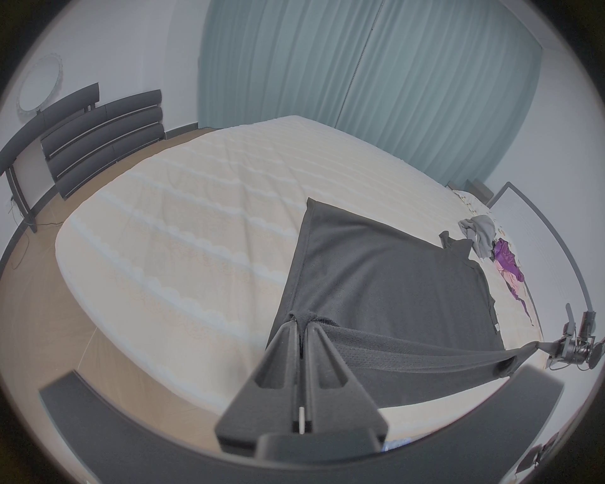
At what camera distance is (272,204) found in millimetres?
286

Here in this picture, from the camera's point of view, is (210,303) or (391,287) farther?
(391,287)

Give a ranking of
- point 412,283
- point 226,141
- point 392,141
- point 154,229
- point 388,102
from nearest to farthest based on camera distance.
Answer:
point 154,229, point 412,283, point 226,141, point 388,102, point 392,141

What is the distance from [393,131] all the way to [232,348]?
5.707 feet

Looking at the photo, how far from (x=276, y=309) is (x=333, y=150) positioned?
0.65 metres

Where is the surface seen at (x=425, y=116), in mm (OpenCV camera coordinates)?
(1071, -1093, 974)

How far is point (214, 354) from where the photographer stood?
0.13 metres

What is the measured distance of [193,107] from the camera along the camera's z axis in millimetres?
1333

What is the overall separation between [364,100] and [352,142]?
65.9 centimetres

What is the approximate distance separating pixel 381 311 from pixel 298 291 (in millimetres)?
117

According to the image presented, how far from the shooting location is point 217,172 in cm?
31.3

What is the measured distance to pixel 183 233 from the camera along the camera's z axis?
19.8cm

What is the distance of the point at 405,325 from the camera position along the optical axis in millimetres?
190

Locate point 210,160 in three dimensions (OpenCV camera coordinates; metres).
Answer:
(-0.220, -0.198, 0.339)

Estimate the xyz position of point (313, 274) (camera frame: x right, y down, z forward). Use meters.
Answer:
(0.015, 0.042, 0.213)

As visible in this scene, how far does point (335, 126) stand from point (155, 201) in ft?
5.14

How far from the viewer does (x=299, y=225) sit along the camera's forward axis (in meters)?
0.27

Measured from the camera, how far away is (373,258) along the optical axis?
26.4cm

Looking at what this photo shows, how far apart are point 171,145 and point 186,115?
0.52 metres

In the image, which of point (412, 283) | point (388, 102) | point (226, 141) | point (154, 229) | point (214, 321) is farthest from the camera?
point (388, 102)

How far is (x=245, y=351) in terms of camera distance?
0.14 meters

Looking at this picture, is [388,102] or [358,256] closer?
[358,256]

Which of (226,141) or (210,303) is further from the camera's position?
(226,141)
